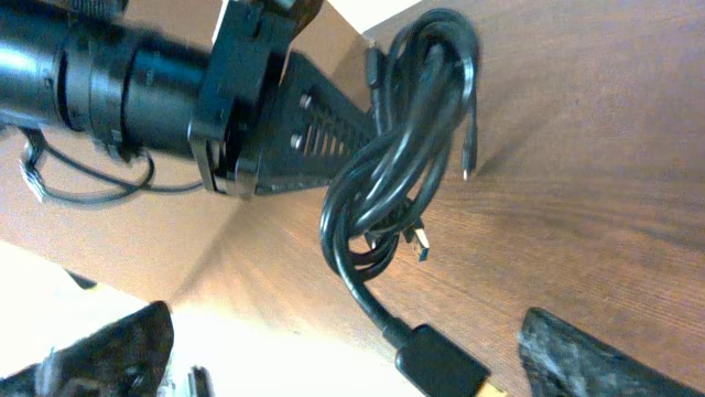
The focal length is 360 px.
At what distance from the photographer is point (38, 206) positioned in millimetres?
690

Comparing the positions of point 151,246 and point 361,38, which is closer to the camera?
point 151,246

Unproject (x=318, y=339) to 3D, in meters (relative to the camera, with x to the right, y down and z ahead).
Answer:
(-0.030, 0.138, 0.347)

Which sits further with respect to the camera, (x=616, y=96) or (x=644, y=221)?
(x=616, y=96)

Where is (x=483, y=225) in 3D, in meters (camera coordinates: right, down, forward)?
(0.104, 0.022, 0.278)

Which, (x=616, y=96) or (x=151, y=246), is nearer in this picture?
(x=616, y=96)

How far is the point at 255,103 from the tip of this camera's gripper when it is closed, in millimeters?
94

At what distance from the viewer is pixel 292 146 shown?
6.51 inches

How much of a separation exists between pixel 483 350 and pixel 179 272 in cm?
76.9

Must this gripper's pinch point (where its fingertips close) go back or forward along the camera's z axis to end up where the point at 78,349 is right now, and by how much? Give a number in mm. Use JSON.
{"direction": "back", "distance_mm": 29}

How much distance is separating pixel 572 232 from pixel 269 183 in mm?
187

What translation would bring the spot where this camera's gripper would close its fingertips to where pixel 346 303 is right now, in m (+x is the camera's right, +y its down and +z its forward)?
(-0.003, 0.069, 0.253)

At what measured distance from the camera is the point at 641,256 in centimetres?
18.8

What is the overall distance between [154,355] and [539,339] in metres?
0.094

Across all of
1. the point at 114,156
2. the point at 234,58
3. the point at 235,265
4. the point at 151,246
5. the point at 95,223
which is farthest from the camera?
the point at 151,246

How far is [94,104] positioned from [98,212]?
2.368ft

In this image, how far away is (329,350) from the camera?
328 millimetres

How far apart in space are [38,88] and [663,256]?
0.296 m

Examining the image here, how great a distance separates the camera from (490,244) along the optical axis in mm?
263

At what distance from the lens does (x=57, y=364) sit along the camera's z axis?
0.061 m

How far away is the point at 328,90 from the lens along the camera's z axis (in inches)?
7.14

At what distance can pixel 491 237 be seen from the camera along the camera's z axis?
266 mm

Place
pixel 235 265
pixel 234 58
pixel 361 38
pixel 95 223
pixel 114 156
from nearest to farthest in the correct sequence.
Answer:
pixel 234 58, pixel 114 156, pixel 235 265, pixel 95 223, pixel 361 38

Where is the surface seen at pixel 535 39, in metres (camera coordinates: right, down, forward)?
(0.192, -0.162, 0.365)

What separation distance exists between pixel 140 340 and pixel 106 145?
11.8 cm

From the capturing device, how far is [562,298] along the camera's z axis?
0.673 feet

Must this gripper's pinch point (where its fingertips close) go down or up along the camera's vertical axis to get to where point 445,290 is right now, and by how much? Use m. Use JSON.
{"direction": "down", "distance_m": 0.036}
